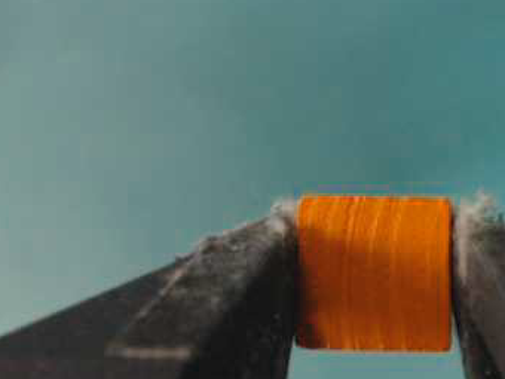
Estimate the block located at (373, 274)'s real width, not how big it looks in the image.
2.2 cm
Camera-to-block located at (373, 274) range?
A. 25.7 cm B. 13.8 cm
B
